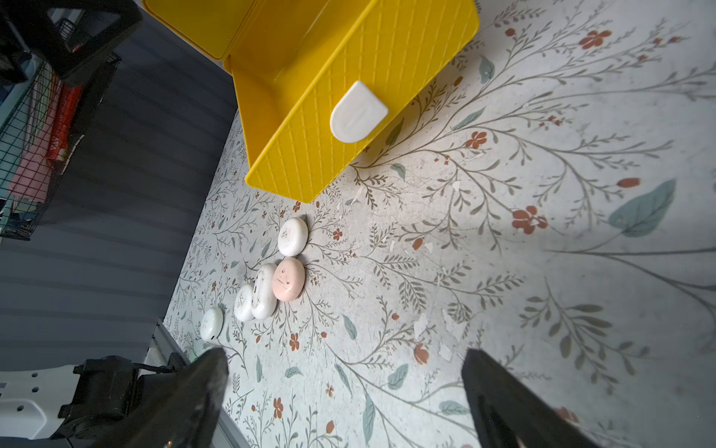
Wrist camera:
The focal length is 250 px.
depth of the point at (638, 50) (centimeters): 15.7
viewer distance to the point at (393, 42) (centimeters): 15.5
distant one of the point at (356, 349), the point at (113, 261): point at (113, 261)
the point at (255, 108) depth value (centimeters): 27.4
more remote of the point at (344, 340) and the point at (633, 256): point at (344, 340)
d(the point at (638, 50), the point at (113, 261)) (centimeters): 87.6
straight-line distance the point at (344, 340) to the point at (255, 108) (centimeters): 24.4
